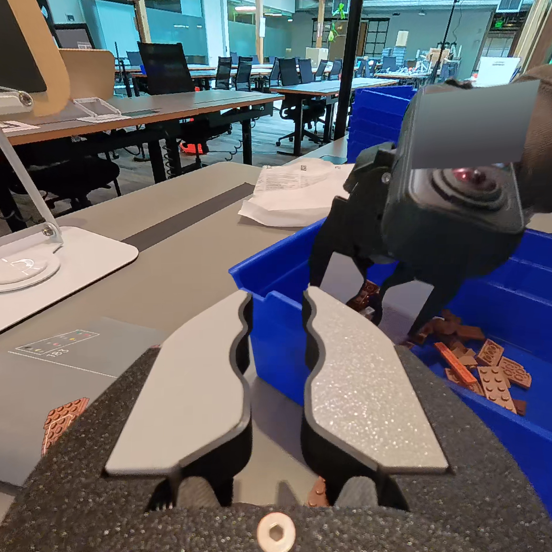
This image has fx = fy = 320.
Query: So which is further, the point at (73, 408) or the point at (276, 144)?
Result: Comparing the point at (73, 408) with the point at (276, 144), the object at greater depth is the point at (276, 144).
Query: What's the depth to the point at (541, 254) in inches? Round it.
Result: The distance between the lens and the point at (541, 254) is 10 inches.
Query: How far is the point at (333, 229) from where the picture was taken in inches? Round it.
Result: In this image, the depth of the point at (333, 229) is roughly 8 inches.
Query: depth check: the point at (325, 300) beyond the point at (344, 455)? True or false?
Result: True.
